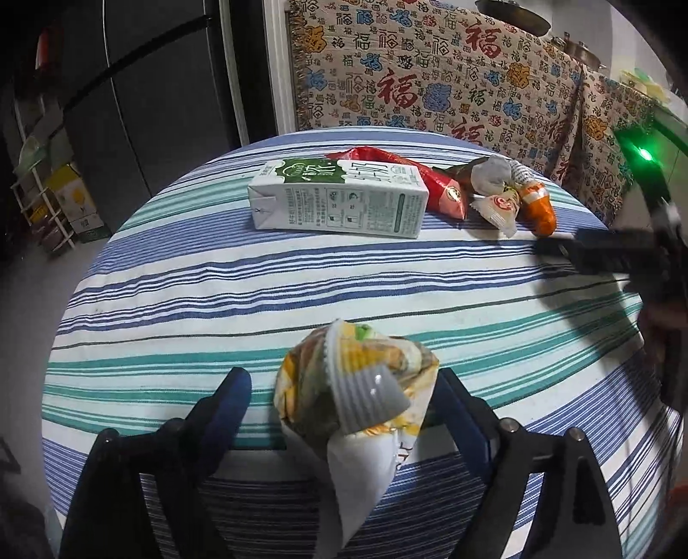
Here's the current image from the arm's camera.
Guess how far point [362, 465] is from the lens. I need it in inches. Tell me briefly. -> Point [362, 465] lies at roughly 2.7 inches from the camera.
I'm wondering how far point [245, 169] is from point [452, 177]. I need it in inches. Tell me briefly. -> Taking depth into account, point [452, 177] and point [245, 169] are 8.8 inches apart.
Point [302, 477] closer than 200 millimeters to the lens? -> Yes
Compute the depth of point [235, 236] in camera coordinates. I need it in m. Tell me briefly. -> From where the picture was taken, point [235, 236] is about 0.197 meters away.
